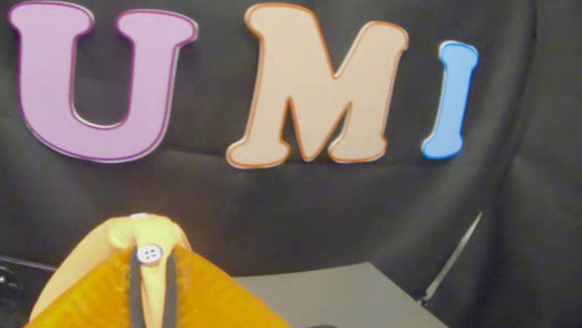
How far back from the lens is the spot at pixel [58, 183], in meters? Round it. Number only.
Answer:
0.53
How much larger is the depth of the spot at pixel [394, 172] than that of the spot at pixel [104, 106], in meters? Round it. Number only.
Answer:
0.23
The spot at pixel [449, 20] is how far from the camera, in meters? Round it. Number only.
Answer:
0.67
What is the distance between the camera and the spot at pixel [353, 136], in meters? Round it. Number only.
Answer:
0.65
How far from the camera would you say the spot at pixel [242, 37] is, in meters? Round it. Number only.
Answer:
0.51
